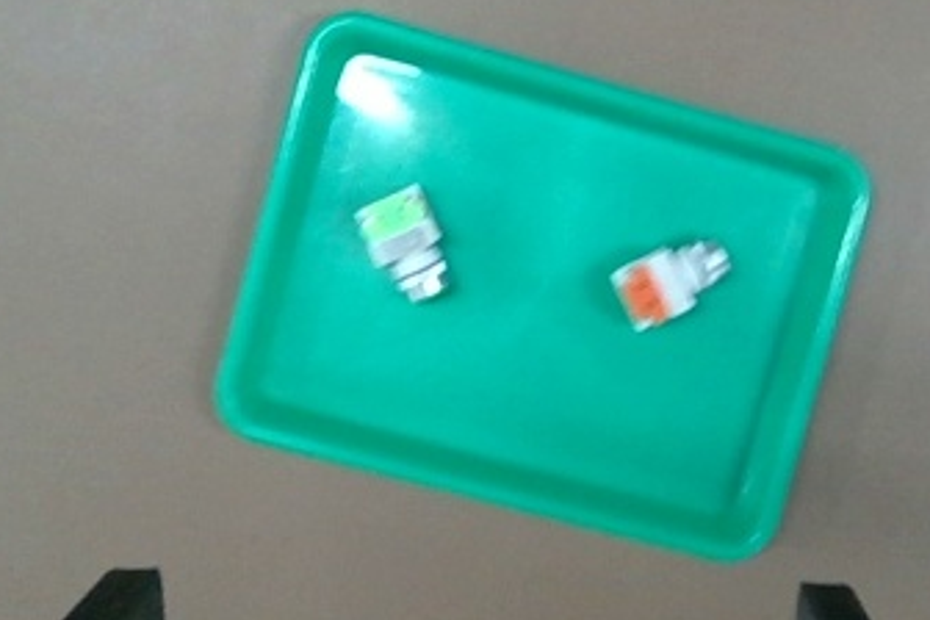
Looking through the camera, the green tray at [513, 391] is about 25.4 in away.
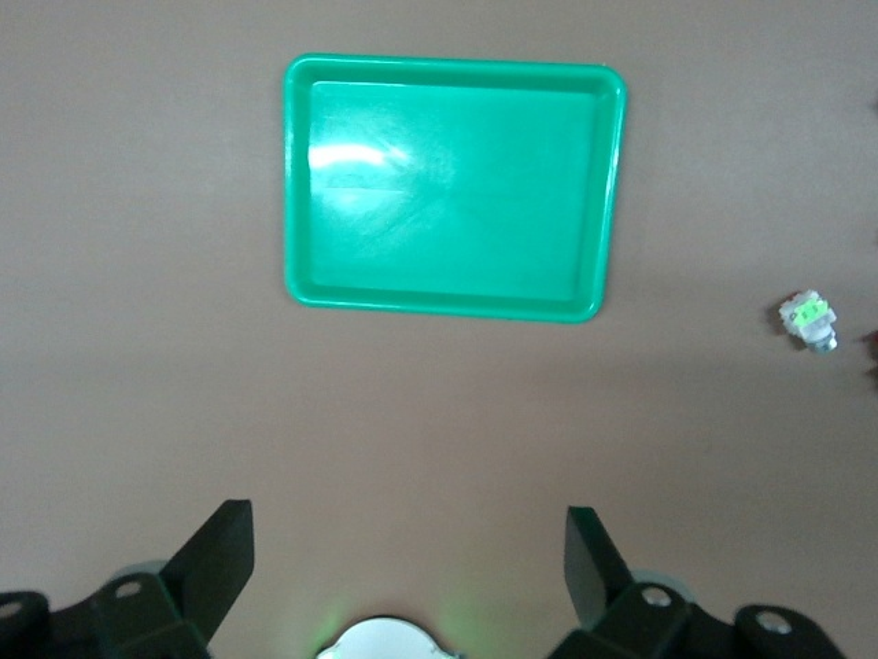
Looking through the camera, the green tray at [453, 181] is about 22.0 in away.
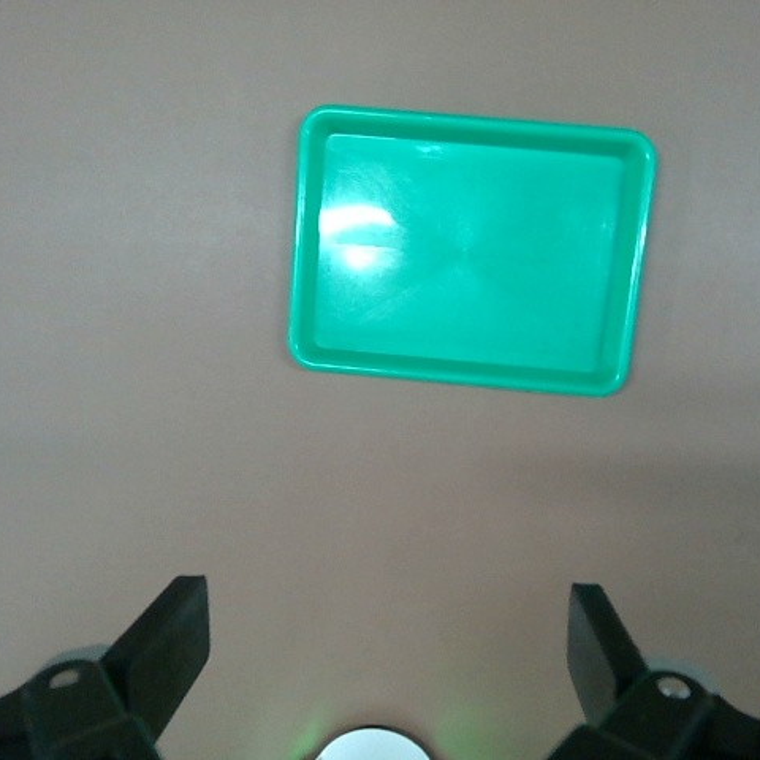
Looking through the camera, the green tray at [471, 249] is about 24.1 in away.
